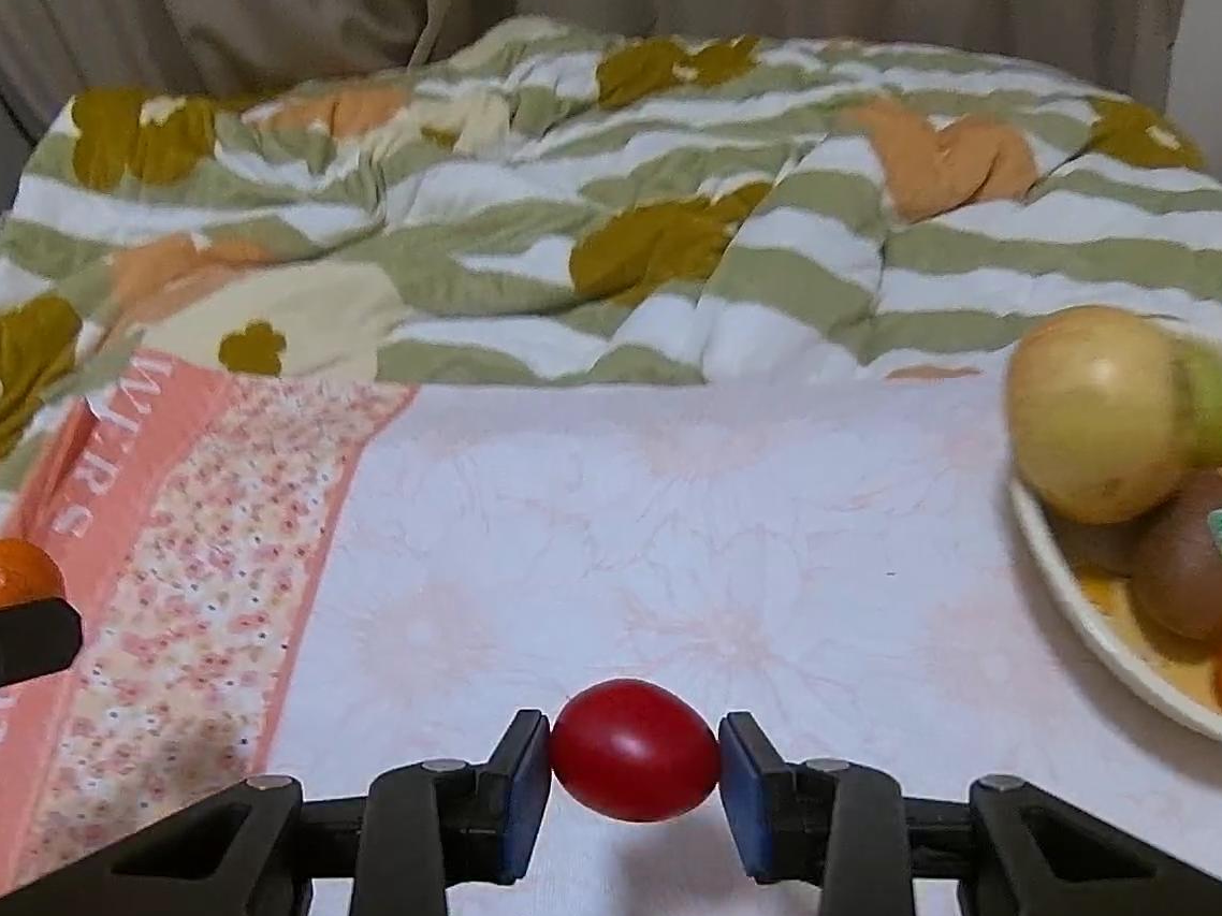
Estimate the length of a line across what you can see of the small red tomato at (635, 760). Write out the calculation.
Real size ≈ 2.5 cm
Edge pixels: (635, 680), (635, 823)
Apparent size = 823 − 680 = 143 px
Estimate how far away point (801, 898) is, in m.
0.21
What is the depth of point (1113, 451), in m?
0.20
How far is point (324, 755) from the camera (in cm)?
25.0
